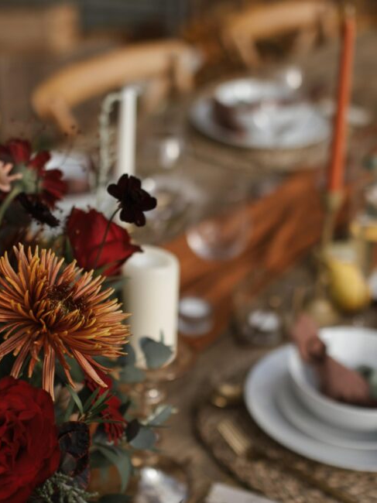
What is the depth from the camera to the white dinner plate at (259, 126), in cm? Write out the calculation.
Edge pixels: (190, 119), (330, 128)
Actual size across the line of sight ≈ 27.2 cm
Size in the image = √((330 − 190)² + (128 − 119)²) = 140 px
Focal length ≈ 750 px
Distance = focal length × actual size ÷ size in the image = 750 × 27.2 ÷ 140 = 145.7 cm
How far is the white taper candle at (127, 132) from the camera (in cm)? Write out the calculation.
Edge pixels: (130, 85), (124, 173)
Actual size across the line of sight ≈ 10.0 cm
Size in the image = √((130 − 124)² + (173 − 85)²) = 88 px
Distance = focal length × actual size ÷ size in the image = 750 × 10.0 ÷ 88 = 85.2 cm
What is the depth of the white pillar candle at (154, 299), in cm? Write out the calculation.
Edge pixels: (145, 245), (145, 368)
Actual size across the line of sight ≈ 11.4 cm
Size in the image = 368 − 245 = 123 px
Distance = focal length × actual size ÷ size in the image = 750 × 11.4 ÷ 123 = 69.5 cm
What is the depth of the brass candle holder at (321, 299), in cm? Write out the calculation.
Edge pixels: (327, 192), (323, 326)
Actual size across the line of sight ≈ 17.8 cm
Size in the image = √((327 − 323)² + (326 − 192)²) = 134 px
Distance = focal length × actual size ÷ size in the image = 750 × 17.8 ÷ 134 = 99.6 cm
